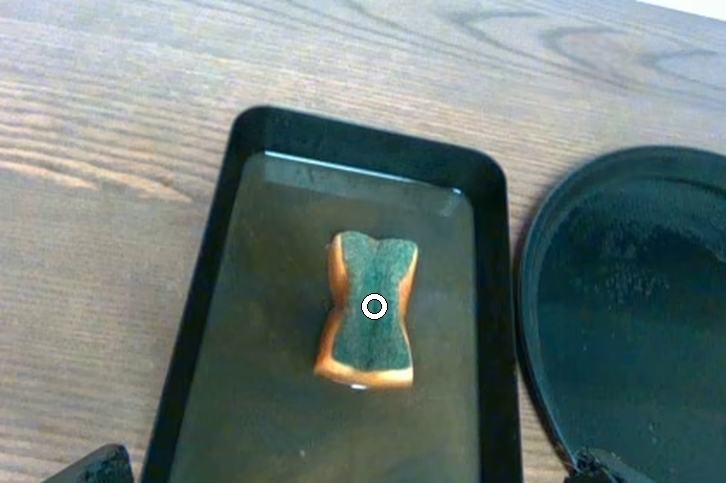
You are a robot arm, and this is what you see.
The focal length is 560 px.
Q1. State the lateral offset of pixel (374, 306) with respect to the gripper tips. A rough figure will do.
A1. right 13 mm

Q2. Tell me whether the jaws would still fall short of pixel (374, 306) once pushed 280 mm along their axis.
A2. no

